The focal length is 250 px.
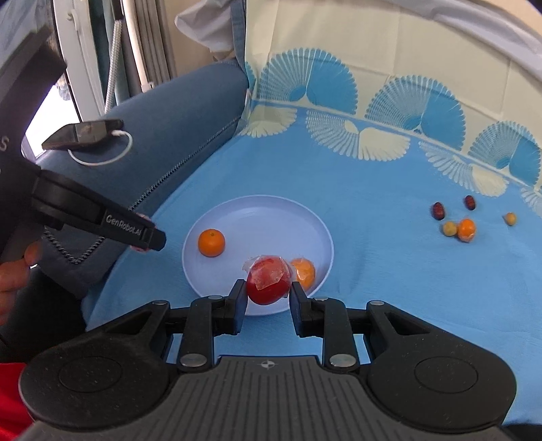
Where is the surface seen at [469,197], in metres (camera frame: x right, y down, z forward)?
(0.404, -0.060, 0.393)

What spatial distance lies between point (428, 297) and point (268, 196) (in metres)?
0.28

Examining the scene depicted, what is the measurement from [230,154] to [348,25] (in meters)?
0.45

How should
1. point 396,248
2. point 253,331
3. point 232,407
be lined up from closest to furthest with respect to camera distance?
point 232,407, point 253,331, point 396,248

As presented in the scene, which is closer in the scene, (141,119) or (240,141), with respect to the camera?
(141,119)

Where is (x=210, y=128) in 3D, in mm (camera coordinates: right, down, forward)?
(-133, -220, 522)

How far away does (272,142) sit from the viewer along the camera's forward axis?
57.4cm

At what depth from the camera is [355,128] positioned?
58.8 centimetres

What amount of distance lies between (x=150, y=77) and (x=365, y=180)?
867 mm

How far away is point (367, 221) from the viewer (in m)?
0.39

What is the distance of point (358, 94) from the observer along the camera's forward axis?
1.812ft

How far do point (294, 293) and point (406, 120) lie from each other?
0.62m

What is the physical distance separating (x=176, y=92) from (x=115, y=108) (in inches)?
5.35

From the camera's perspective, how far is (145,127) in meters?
0.37

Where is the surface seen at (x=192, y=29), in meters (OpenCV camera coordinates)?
(-0.233, -0.599, 0.565)

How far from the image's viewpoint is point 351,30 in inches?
18.05

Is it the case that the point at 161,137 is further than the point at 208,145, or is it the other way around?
the point at 208,145

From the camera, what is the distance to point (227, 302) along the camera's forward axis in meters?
0.10

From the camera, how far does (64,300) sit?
10.09 inches

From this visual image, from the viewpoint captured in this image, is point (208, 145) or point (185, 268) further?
point (208, 145)

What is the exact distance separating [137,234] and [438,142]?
694 mm

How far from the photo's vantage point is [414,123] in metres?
0.53

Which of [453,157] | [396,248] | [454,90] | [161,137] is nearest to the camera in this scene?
[396,248]
